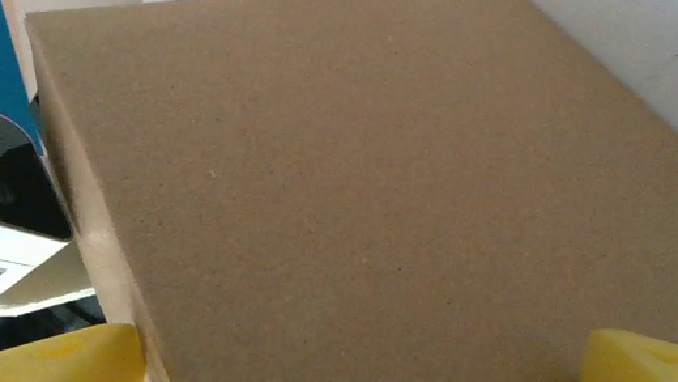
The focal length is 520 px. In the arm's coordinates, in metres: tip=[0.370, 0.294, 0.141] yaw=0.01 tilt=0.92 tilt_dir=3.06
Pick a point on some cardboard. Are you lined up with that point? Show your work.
Cardboard: pixel (366, 204)
Spot straight below the gripper: (361, 349)
Error right in the picture: about -0.017 m
Error up in the picture: about 0.018 m
Picture right, in the arm's axes = (cos(yaw), sin(yaw)) = (cos(0.01), sin(0.01)) = (1.000, 0.010)
Picture up, in the arm's axes = (-sin(yaw), cos(yaw)) = (-0.010, 1.000)
Move = error right * picture right + error up * picture up = -0.017 * (1.000, 0.010) + 0.018 * (-0.010, 1.000) = (-0.017, 0.018) m
Goal = tip + move = (0.370, 0.294) + (-0.017, 0.018) = (0.353, 0.312) m
Distance to move = sqrt((-0.017)^2 + 0.018^2) = 0.025 m
Lined up (within 0.02 m)? 0.025 >= 0.02, so no
